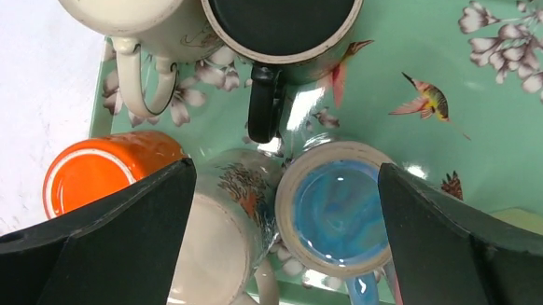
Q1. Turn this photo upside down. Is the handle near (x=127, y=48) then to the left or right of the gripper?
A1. Right

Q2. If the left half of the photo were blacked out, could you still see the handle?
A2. No

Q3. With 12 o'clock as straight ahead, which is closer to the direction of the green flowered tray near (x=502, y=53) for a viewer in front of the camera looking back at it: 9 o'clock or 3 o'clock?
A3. 9 o'clock

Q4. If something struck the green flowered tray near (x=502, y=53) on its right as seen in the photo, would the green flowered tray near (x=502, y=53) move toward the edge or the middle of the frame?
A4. The middle

